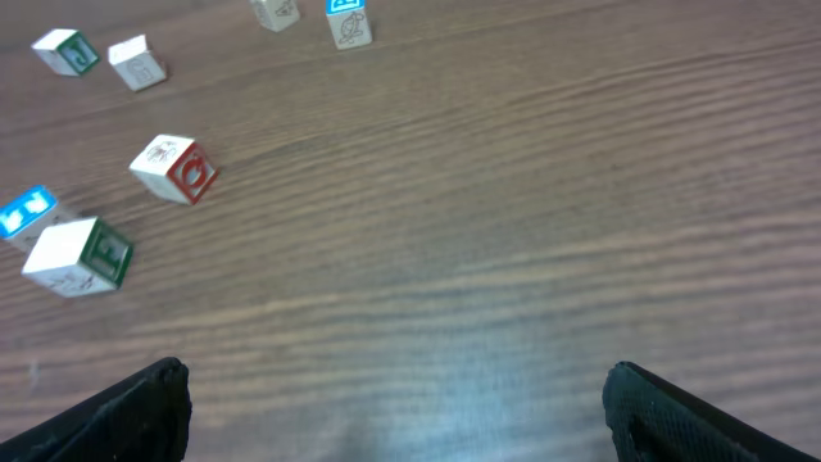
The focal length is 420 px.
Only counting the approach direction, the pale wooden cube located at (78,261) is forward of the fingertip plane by 0.111 m.
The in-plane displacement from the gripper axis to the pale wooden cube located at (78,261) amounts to 0.167 m left and 0.031 m down.
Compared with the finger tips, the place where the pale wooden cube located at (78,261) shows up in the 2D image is higher.
